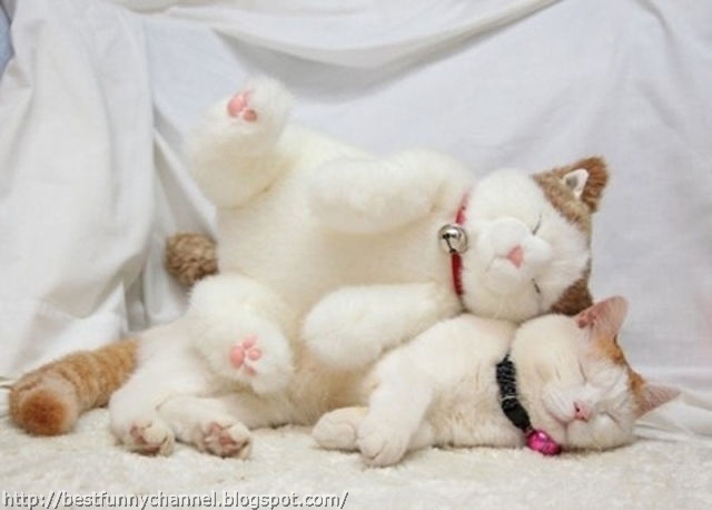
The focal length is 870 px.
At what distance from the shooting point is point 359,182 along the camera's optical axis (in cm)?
96

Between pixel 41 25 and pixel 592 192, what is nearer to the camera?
pixel 592 192

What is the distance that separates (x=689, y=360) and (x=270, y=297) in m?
0.64

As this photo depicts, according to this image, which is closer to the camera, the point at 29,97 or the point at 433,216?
the point at 433,216

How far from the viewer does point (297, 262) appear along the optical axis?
1.04 m

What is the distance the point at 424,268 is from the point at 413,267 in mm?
13

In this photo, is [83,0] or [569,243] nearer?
[569,243]

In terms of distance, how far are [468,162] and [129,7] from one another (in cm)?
72

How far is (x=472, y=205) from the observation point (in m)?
1.01

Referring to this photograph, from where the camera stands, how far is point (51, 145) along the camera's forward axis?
127cm

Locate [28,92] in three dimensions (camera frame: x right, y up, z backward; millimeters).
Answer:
(-497, 246, -1312)

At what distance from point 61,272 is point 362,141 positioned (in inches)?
20.9

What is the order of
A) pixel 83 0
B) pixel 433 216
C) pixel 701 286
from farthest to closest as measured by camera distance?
pixel 83 0
pixel 701 286
pixel 433 216

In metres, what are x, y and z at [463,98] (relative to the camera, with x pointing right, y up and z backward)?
(0.18, 0.26, -1.44)

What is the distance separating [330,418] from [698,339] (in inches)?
24.2

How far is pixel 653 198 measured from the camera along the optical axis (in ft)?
4.33

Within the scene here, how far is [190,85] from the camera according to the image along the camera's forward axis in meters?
1.51

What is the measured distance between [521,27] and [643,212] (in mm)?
393

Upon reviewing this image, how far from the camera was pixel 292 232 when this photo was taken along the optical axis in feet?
3.42

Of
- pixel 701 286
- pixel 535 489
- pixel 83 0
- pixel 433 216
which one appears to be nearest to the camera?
pixel 535 489

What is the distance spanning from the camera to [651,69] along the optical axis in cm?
136

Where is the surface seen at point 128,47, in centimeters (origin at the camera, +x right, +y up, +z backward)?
(-39, 36, -149)

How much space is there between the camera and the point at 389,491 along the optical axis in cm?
83
